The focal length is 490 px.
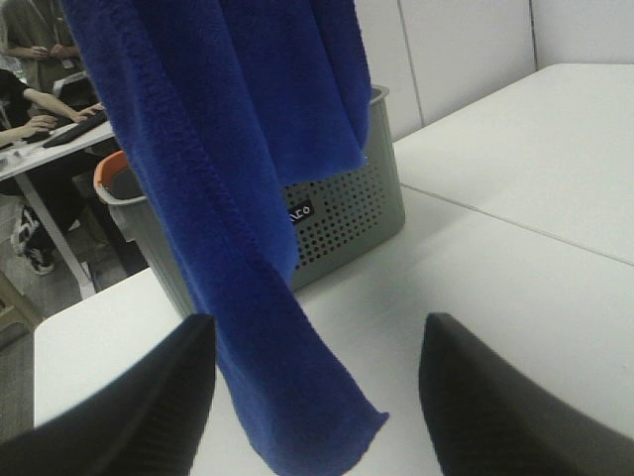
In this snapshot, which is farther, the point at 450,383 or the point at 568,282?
the point at 568,282

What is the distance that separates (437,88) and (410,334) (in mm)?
601

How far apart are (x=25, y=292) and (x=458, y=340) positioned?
2.65m

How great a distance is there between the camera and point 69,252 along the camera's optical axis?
217.3 cm

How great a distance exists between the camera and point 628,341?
1.332ft

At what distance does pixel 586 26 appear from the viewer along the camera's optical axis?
0.93m

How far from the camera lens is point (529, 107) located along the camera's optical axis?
2.842 ft

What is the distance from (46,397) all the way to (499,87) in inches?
36.65

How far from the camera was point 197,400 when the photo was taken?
0.340 ft

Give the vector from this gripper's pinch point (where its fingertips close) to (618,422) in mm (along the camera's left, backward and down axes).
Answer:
(-210, -229, 110)

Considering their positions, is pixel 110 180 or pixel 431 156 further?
pixel 431 156

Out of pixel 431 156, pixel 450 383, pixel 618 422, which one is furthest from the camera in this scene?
pixel 431 156

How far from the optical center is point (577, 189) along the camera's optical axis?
609 millimetres

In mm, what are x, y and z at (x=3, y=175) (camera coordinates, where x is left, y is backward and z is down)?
(1123, -1793, -164)

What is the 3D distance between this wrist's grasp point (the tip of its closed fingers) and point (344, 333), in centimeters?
39.3

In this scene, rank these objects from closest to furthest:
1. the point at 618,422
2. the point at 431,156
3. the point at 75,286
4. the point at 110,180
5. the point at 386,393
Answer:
the point at 618,422 → the point at 386,393 → the point at 110,180 → the point at 431,156 → the point at 75,286

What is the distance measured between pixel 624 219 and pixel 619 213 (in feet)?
0.04

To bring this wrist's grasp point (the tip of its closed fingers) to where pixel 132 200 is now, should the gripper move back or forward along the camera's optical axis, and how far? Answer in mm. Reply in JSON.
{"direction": "forward", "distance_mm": 351}

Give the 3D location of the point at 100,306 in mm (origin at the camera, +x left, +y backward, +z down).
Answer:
(301, -693, 119)

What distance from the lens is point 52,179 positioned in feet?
6.75

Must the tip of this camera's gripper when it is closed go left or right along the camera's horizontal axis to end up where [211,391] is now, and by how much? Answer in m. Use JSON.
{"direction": "left", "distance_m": 0.025}

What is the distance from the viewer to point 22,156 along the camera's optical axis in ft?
6.30

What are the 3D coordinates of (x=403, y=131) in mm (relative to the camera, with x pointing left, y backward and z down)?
(-164, -939, -169)

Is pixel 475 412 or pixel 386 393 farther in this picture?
pixel 386 393

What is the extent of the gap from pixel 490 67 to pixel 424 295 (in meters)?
0.64

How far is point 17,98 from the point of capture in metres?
2.09

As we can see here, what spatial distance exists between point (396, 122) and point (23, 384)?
163.3 centimetres
